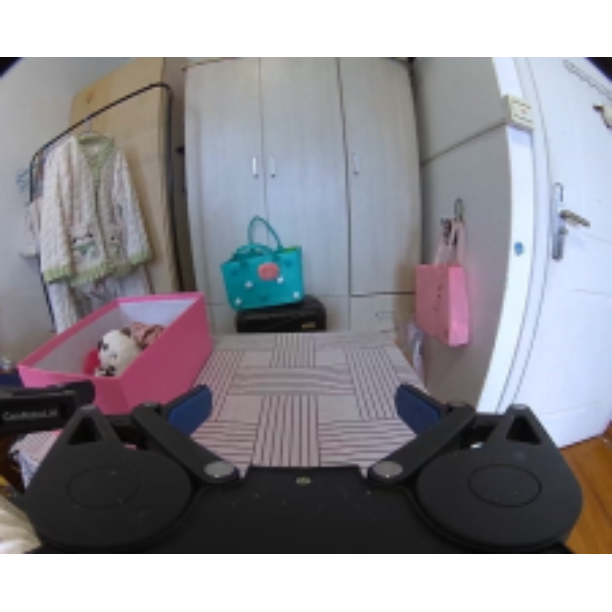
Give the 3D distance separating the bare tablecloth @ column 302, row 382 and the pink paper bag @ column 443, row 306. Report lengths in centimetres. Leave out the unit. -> 70.3
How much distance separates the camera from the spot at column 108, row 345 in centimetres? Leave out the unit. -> 34.0
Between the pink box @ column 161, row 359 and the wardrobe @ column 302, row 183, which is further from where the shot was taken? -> wardrobe
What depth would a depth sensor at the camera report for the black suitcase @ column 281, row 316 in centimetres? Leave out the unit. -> 108.5
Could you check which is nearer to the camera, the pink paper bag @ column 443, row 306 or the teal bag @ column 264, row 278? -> pink paper bag
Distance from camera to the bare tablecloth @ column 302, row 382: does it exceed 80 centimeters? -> No
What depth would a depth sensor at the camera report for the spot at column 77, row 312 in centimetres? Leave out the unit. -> 91.3
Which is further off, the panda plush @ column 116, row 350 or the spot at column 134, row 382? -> panda plush @ column 116, row 350
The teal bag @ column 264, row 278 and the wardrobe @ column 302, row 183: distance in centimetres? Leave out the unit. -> 45.5
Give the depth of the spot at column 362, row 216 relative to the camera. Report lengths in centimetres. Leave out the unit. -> 117.5
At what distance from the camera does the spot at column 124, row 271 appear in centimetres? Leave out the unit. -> 110.2
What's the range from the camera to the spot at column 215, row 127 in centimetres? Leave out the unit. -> 99.4
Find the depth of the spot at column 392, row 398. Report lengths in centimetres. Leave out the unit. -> 36.6
